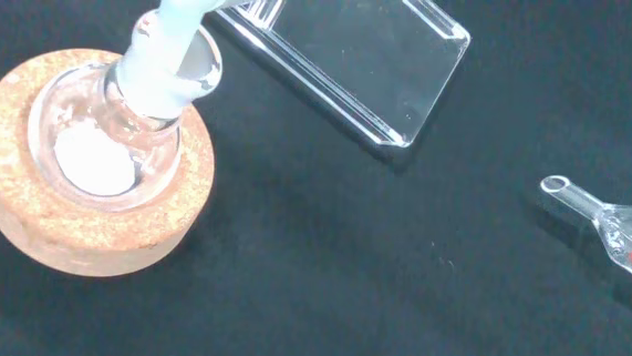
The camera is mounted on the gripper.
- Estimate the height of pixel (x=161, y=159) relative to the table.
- It's 0.034 metres up.
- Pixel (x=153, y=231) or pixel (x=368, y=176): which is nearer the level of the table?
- Pixel (x=368, y=176) is lower.
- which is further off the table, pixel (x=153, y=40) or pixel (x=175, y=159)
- It's pixel (x=153, y=40).
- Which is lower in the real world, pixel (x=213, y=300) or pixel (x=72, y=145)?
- Pixel (x=213, y=300) is lower.
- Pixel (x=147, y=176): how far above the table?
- It's 0.031 metres up.
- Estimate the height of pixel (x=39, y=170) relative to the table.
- Its height is 0.029 metres.
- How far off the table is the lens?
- It's 0.250 metres up.
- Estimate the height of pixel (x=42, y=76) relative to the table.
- Its height is 0.029 metres.
